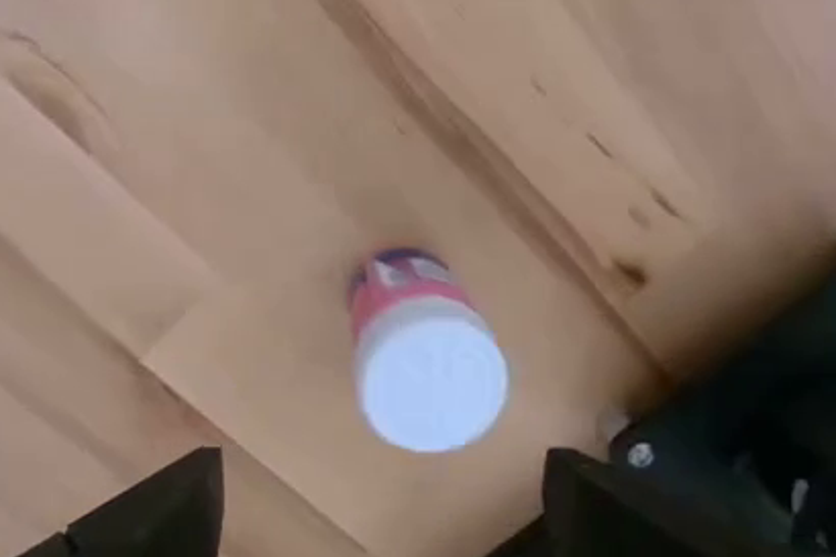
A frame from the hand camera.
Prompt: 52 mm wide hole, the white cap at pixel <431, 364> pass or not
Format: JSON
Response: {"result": true}

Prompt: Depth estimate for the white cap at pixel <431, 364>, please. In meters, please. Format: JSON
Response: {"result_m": 0.164}

